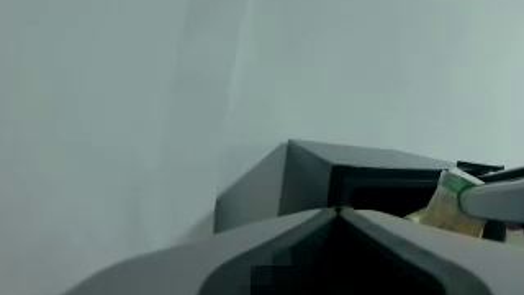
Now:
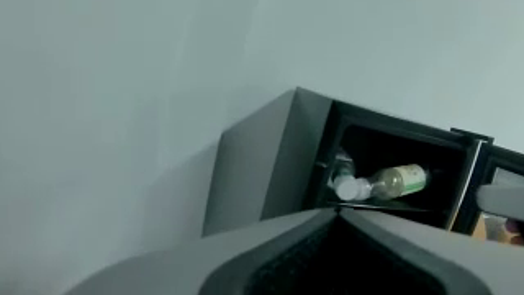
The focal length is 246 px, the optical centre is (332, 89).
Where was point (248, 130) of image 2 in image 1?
[244, 191]
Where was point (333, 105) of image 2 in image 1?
[334, 169]
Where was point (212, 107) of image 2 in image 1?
[202, 174]
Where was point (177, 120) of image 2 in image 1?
[167, 192]
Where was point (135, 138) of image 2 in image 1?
[123, 222]
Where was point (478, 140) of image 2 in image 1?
[485, 172]
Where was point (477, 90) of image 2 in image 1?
[473, 109]
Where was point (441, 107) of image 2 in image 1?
[440, 133]
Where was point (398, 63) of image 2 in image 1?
[391, 97]
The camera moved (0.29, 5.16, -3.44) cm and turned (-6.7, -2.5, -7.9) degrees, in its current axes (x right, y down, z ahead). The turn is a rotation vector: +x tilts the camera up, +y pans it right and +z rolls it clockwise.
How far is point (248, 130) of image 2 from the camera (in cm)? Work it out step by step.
Same point in image 1: (244, 191)
Lens distortion: too large to triangulate
Depth ≈ 70.1 cm
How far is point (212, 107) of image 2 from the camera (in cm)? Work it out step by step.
Same point in image 1: (202, 174)
Lens distortion: too large to triangulate
Depth ≈ 60.5 cm
